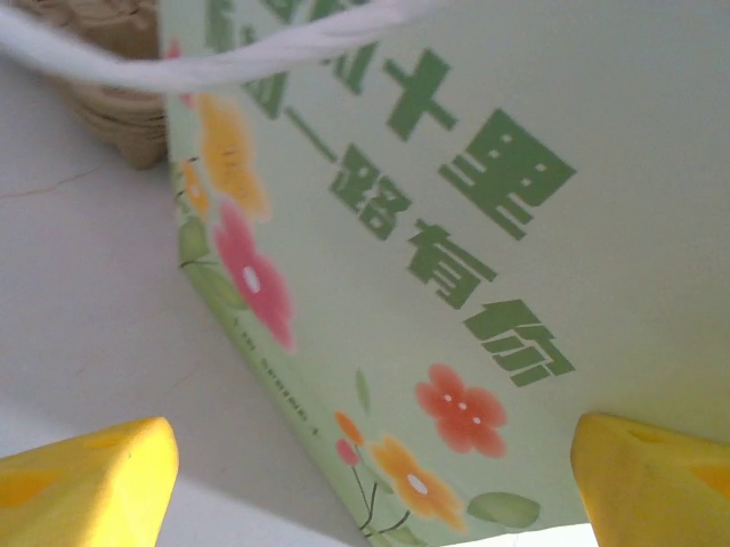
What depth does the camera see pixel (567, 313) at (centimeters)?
The camera is 8.7 cm from pixel (567, 313).
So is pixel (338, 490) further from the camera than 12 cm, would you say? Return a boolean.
True
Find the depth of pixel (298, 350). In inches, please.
7.7 in.
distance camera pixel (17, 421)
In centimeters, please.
21.5 cm from the camera.
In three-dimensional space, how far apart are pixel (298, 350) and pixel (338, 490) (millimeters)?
Somewhere around 94 mm.
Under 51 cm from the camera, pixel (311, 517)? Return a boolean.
True
